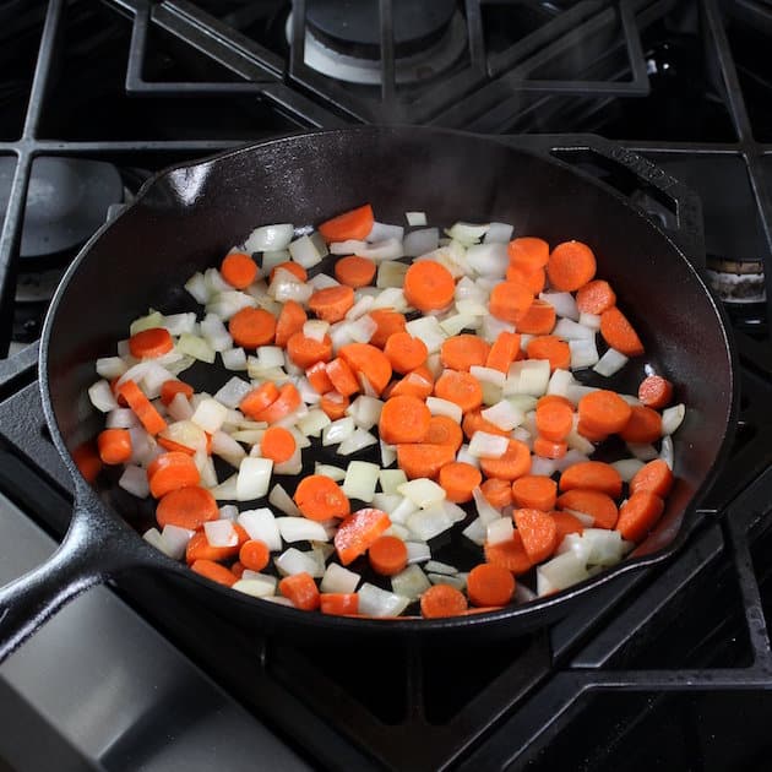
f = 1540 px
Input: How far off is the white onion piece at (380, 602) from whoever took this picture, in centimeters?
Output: Depth: 61.1 cm.
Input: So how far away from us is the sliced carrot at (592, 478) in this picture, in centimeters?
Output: Roughly 65.0 cm.
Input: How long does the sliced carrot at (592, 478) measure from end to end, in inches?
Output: Best guess, 1.0 in.
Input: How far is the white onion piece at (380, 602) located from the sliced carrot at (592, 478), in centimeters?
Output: Estimated: 10.8 cm.
